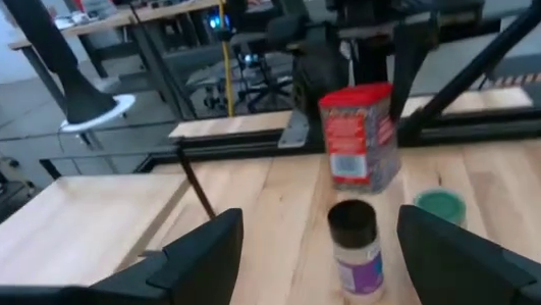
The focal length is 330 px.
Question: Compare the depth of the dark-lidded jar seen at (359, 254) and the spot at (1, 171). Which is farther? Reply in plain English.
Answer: I think the spot at (1, 171).

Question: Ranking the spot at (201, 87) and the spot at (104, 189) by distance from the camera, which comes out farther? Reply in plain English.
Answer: The spot at (201, 87) is further.

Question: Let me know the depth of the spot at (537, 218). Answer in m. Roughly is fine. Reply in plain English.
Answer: Roughly 0.4 m.

